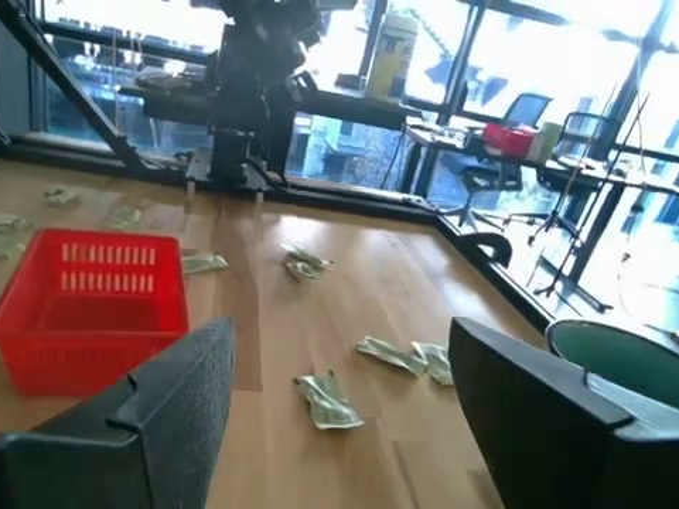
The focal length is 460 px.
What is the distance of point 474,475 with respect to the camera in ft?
1.033

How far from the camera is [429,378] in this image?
40.4 centimetres

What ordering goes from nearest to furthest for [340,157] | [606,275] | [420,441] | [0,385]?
[0,385] → [420,441] → [606,275] → [340,157]

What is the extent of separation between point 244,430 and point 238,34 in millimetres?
438

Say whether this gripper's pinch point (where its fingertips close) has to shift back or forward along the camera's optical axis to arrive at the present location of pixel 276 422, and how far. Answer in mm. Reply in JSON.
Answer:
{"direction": "forward", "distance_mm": 200}

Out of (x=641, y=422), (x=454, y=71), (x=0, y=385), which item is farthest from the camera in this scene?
(x=454, y=71)

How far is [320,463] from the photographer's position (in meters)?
0.289

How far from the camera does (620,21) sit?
239.9 cm

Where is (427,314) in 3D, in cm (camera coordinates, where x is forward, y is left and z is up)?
(51.1, -9.5, -6.5)

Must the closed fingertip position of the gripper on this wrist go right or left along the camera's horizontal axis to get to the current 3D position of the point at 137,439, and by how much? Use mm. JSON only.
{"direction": "left", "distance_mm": 28}

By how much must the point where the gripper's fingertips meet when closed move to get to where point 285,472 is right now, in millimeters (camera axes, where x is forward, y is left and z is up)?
(165, 35, -112)

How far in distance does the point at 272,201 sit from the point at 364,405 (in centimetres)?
44.0

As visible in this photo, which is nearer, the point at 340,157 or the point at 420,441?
the point at 420,441

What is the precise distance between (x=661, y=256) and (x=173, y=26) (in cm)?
306.8

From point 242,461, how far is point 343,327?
0.189 m

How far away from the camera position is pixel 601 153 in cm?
267.0

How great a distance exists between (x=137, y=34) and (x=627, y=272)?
2.727 meters

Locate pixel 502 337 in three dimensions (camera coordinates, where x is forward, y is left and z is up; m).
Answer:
(0.097, -0.033, -0.017)

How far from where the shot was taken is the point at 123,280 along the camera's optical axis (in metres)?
0.387

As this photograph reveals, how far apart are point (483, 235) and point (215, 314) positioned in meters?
0.425

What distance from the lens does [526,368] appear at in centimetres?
8.1

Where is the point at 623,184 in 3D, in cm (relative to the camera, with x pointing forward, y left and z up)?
(206.0, -120.4, 29.9)

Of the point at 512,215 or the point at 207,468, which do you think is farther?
the point at 512,215

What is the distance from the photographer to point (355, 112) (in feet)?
3.486

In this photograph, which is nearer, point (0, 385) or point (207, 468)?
point (207, 468)

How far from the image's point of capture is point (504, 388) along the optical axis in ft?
0.280

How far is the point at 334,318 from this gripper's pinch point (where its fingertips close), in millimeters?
347
